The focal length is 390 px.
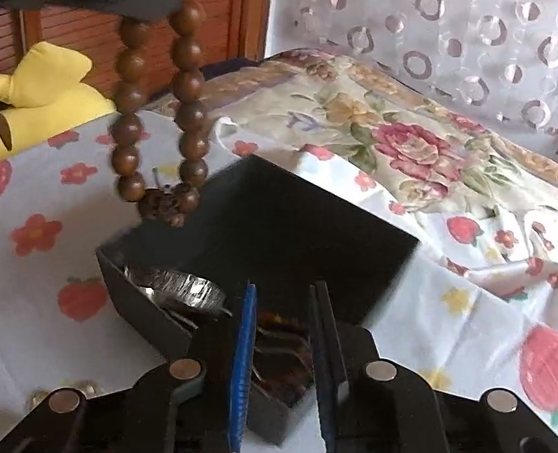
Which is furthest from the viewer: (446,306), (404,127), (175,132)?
(404,127)

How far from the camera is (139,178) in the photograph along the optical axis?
157mm

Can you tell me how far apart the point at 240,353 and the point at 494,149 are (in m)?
1.163

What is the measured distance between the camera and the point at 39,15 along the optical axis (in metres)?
0.627

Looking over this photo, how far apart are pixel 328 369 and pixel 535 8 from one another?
1.930 m

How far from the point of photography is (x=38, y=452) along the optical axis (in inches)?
2.07

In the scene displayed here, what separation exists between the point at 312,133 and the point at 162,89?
1.471ft

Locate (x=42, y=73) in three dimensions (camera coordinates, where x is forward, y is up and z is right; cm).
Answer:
(52.8, 24.4, -39.1)

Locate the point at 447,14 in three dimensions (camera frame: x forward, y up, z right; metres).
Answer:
(1.549, 0.991, 0.803)

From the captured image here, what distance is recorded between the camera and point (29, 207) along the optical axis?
283 mm

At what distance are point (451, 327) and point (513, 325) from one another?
53mm

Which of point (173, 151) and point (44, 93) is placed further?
point (44, 93)

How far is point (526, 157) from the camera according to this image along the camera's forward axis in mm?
1012

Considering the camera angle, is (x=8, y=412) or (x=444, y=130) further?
(x=444, y=130)

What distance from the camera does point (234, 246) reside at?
27.3cm

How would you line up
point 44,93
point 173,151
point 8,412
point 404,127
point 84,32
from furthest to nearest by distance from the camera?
point 404,127 > point 84,32 > point 44,93 > point 173,151 > point 8,412

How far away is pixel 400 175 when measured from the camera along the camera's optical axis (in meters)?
0.858

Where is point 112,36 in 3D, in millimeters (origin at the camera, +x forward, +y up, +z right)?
(827, 461, -412)

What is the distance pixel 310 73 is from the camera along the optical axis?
1.157m

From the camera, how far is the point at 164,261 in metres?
0.238

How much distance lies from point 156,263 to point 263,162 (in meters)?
0.096

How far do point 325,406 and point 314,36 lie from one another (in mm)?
2225

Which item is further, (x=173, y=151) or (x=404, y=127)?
(x=404, y=127)
